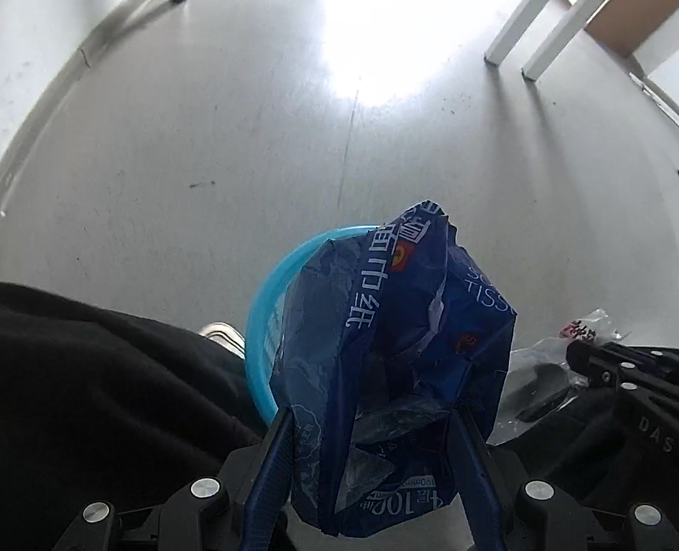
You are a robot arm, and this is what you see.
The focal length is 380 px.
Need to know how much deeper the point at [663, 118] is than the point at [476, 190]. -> Something like 0.694 m.
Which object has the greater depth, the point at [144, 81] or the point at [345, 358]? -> The point at [144, 81] is the more distant one.
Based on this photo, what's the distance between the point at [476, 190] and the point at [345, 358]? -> Around 0.800 m, point to point.
